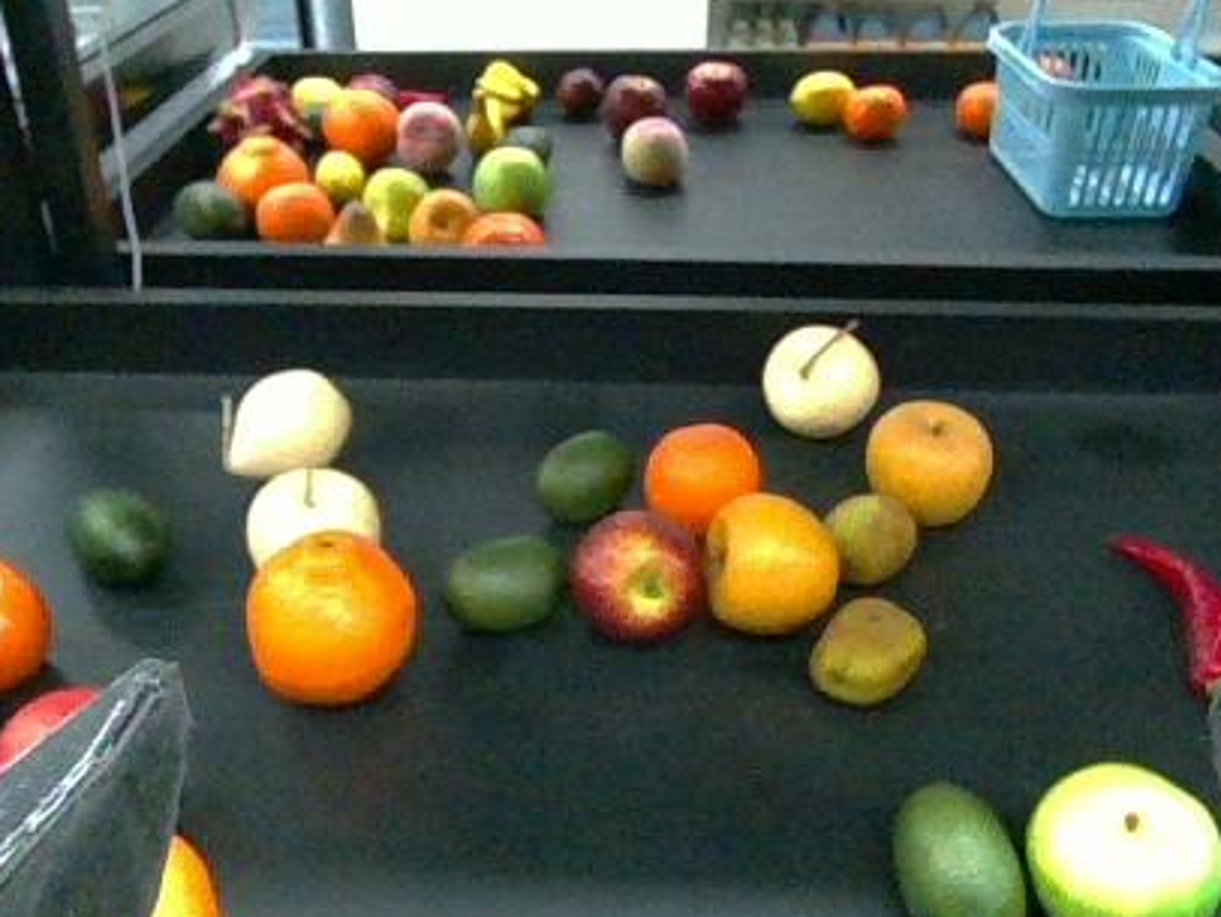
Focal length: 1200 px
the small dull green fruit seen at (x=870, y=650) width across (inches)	2.3
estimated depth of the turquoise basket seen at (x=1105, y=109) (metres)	1.349
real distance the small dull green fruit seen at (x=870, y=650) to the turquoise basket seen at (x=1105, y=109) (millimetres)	927
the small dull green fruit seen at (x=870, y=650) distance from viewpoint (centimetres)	68.7
